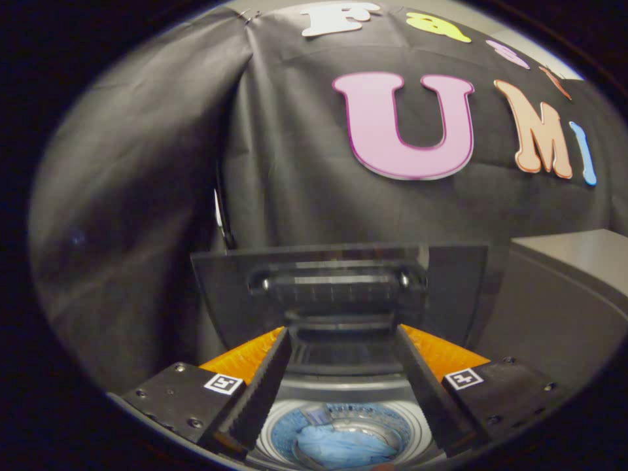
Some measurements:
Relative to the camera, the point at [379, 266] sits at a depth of 19.4 centimetres.
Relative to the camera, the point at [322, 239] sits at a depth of 47.1 centimetres.
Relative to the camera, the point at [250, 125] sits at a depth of 37.4 centimetres.
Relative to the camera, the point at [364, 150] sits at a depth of 38.7 centimetres.
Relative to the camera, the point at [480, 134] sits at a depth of 29.7 centimetres.
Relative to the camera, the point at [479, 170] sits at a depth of 33.0 centimetres.
